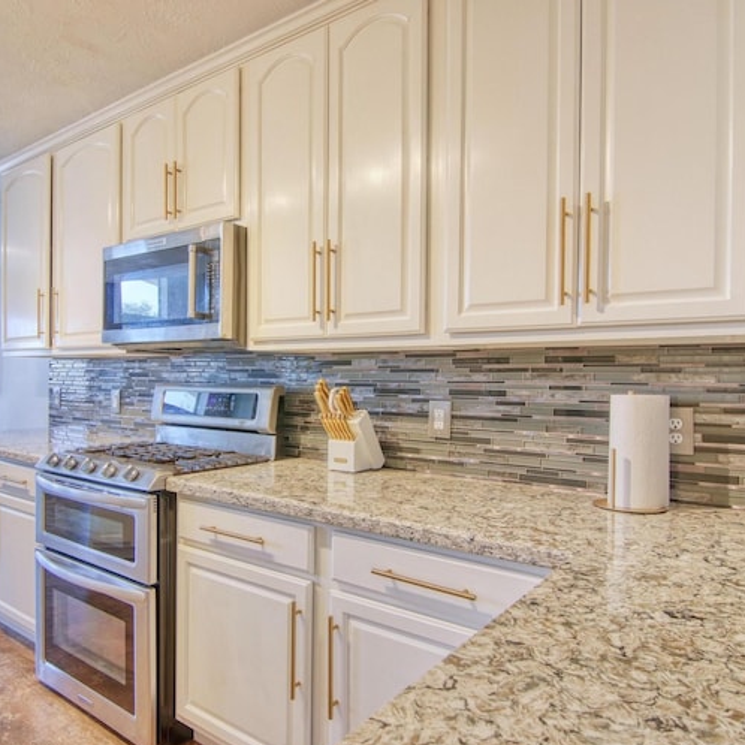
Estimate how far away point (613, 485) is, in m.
1.422
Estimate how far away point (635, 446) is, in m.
1.396
